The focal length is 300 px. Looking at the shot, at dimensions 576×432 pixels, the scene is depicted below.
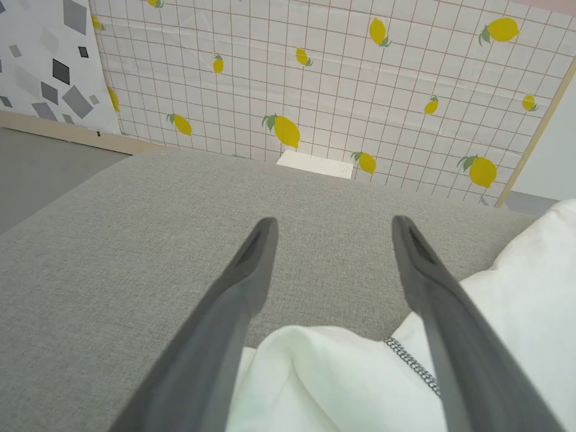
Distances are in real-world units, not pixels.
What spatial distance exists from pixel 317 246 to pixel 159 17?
86.0 cm

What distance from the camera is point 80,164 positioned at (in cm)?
106.1

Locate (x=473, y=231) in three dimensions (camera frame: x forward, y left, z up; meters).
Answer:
(0.309, -0.208, -0.018)

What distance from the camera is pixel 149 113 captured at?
0.989 m

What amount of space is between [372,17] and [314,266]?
2.275 feet

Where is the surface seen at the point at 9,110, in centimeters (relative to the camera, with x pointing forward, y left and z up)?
(112.3, 101.7, 38.8)

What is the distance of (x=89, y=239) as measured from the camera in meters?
0.281

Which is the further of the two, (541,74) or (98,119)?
(98,119)

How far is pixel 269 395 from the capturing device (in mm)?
173

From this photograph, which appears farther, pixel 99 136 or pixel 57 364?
pixel 99 136

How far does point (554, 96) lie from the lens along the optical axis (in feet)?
2.110

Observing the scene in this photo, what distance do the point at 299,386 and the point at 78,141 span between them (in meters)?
1.290

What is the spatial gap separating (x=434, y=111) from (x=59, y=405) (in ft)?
2.858

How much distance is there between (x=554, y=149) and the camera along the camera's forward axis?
0.868m

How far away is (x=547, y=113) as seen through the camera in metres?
0.668

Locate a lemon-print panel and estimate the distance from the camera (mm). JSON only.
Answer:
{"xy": [329, 90], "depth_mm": 795}

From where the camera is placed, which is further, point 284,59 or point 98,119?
point 98,119

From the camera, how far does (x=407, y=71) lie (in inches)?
28.10
